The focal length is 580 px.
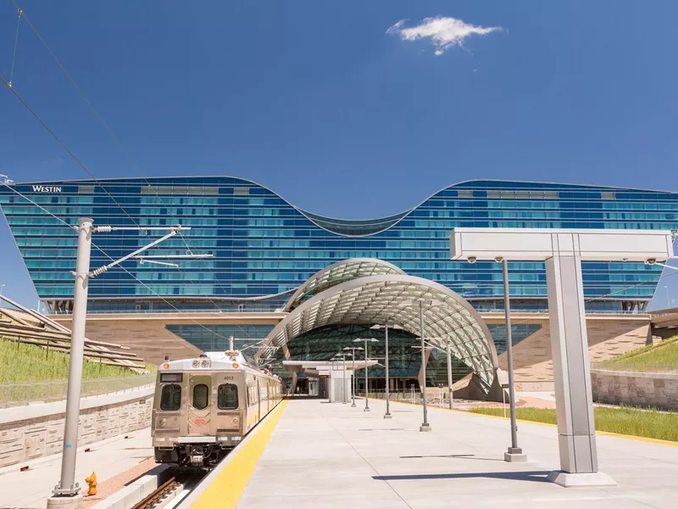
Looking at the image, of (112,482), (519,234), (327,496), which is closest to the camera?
(327,496)

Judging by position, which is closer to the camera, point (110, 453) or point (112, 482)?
point (112, 482)

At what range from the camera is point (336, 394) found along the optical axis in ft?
198

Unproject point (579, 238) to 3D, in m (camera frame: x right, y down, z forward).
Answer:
(4.75, -0.31, 11.52)

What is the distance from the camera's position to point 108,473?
655 inches

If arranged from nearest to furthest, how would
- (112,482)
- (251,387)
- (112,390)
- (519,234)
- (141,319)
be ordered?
1. (519,234)
2. (112,482)
3. (251,387)
4. (112,390)
5. (141,319)

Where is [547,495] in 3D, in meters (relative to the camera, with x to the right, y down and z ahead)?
(3.32, 3.84, 9.29)

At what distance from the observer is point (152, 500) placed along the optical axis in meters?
13.1

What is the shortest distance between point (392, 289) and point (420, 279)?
19.1 ft

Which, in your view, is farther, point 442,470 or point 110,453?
point 110,453

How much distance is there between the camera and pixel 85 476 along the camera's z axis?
16000 millimetres

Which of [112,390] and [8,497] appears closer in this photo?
[8,497]

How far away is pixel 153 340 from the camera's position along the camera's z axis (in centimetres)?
7988

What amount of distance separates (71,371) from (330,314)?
6687 centimetres

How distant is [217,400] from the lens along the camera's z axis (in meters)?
17.2

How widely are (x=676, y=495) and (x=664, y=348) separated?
50886 mm

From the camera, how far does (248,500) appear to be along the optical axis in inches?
368

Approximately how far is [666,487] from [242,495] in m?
7.10

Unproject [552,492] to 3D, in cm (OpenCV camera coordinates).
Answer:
(352, 391, 958)

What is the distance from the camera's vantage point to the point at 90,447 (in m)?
22.4

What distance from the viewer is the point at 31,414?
17.7 meters

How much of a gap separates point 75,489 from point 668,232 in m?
12.3

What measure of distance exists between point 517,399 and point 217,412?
158ft
